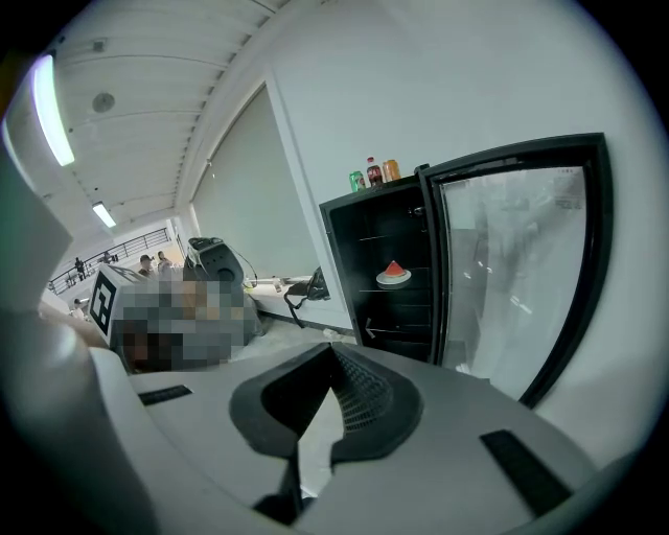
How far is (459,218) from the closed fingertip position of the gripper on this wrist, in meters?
0.425

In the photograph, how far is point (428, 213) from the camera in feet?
1.187

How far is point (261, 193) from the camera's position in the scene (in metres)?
1.402

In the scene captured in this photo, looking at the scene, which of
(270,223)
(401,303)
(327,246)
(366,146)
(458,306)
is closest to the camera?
(458,306)

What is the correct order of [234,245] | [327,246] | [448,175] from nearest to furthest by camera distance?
[448,175]
[327,246]
[234,245]

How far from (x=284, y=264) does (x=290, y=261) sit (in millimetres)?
99

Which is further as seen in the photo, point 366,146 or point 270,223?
point 270,223

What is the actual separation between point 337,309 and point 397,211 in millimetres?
909

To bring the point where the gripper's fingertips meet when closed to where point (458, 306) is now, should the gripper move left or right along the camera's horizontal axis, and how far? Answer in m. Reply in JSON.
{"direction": "right", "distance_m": 0.392}

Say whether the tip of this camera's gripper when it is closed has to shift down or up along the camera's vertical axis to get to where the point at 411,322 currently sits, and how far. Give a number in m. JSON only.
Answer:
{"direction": "down", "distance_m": 0.294}

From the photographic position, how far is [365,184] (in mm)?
680

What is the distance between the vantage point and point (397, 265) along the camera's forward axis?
687 mm

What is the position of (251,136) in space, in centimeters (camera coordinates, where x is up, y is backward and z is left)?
(131.7, -121.3, 83.6)

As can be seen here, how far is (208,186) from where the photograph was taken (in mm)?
1970

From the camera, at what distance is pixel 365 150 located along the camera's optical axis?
68.4 cm

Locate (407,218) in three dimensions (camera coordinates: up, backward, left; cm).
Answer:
(22.9, -69.8, -34.7)

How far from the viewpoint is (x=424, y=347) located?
776 mm

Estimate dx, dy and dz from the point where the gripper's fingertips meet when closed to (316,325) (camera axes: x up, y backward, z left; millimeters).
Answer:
(-541, -1428, 177)

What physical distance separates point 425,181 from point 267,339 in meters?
1.951

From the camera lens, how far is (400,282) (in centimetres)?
63.9

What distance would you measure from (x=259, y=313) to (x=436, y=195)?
2.411m

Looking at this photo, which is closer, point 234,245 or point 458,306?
point 458,306

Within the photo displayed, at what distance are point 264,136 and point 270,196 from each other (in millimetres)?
583

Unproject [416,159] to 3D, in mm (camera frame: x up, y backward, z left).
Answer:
(476, -573, -363)

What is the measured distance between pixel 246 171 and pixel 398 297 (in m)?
1.856

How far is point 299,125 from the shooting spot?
823 millimetres
